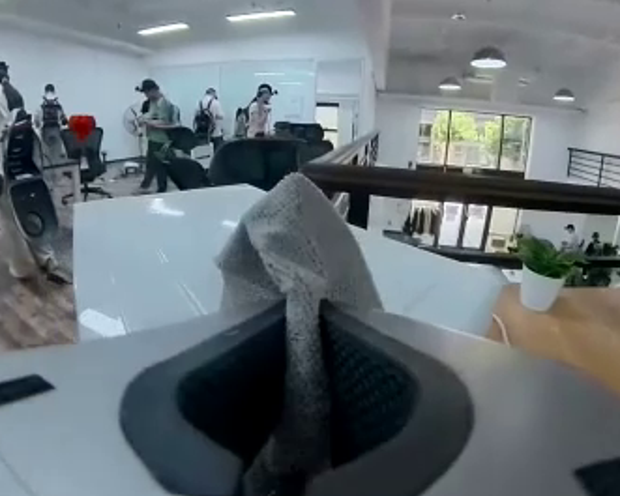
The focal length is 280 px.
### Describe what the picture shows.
A wrist or gripper camera looks out over a grey cloth and a white table in a bright open office, with people standing among chairs on the left and a potted green plant on a wooden surface on the right.

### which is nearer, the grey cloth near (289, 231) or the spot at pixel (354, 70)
grey cloth near (289, 231)

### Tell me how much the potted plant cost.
Can't tell from the photo.

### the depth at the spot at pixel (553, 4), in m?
2.50

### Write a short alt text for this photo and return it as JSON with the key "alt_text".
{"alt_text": "A grey cloth held up over a white table in a bright office, with people and office chairs in the background"}

